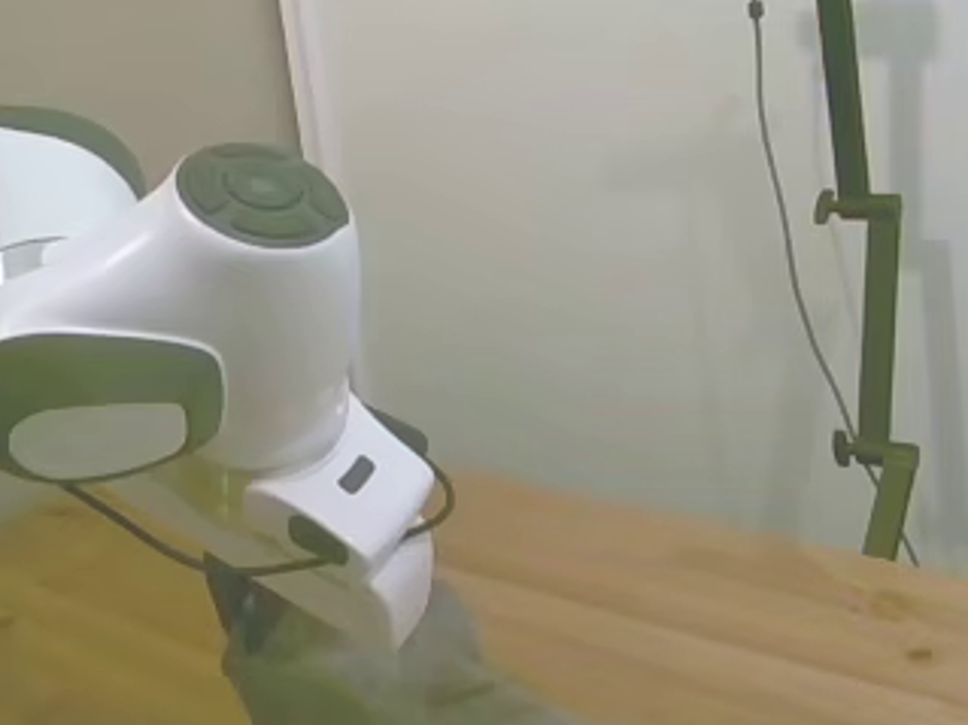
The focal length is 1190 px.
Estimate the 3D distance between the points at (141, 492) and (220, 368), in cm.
19.5
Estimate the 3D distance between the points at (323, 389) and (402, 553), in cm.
10.7
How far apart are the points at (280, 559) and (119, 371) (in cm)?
19.2
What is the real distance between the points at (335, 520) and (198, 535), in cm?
12.5
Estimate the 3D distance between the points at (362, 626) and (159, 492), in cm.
13.0
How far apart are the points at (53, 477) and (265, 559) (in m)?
0.166
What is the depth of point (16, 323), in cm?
45.5
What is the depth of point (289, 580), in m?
0.616
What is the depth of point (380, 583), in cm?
56.2
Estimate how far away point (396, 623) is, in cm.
58.3
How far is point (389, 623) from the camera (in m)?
0.583
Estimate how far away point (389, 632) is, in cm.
59.0
